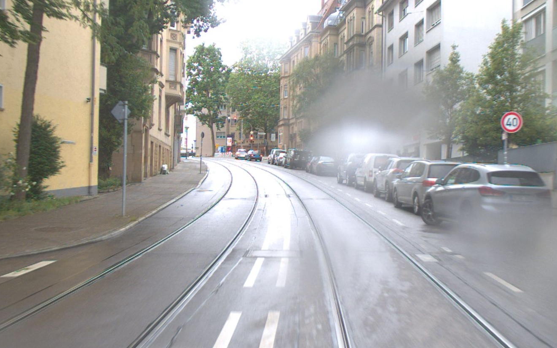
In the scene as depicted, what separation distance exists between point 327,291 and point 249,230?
7.04 meters

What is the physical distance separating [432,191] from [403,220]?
1.22m

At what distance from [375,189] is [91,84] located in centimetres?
1243

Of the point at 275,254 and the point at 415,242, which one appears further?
the point at 415,242

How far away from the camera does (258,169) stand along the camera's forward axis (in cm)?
5922

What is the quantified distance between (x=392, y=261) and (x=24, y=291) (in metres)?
5.39

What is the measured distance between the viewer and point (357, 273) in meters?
9.65

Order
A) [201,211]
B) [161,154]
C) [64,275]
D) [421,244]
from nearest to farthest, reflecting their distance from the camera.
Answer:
[64,275]
[421,244]
[201,211]
[161,154]

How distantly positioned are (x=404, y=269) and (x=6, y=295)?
5.37 meters

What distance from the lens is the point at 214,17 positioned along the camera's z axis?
118 feet

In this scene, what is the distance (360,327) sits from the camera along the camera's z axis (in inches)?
249

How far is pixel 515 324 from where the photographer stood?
665 centimetres

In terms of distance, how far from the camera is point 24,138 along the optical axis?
19625mm

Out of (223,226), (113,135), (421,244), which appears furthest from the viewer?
(113,135)

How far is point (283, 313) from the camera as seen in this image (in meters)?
7.06

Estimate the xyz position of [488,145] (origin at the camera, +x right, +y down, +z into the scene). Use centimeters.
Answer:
(889, -116, 2853)

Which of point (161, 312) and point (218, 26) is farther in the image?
point (218, 26)

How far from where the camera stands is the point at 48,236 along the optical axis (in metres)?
13.6

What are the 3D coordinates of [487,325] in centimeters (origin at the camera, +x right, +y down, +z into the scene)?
(201, 139, 649)

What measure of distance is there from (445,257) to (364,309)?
15.1 ft

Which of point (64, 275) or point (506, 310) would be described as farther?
point (64, 275)

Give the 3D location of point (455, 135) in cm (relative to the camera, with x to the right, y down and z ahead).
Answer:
(923, -193, 3513)

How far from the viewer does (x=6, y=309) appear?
24.2ft
